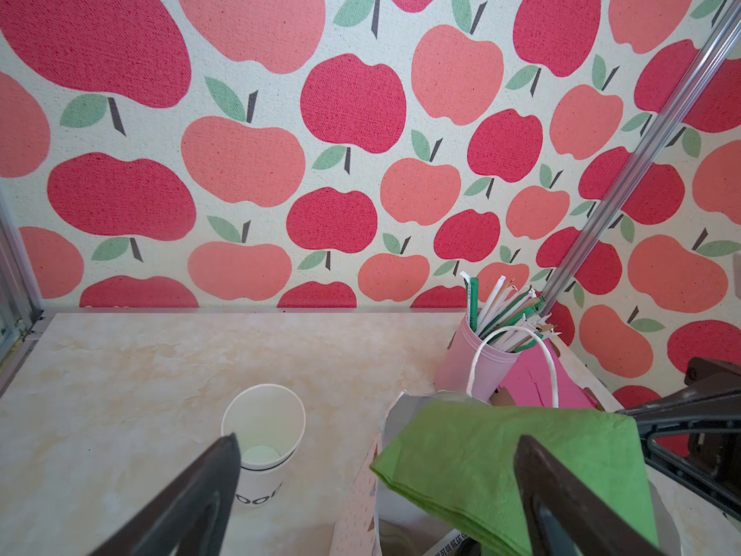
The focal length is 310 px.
Prompt: gripper pushed 10cm where it points... still short of the paper cup at 263,418?
Response: yes

Prompt: Do you need to move left to be aligned with the paper cup at 263,418?
Response: yes

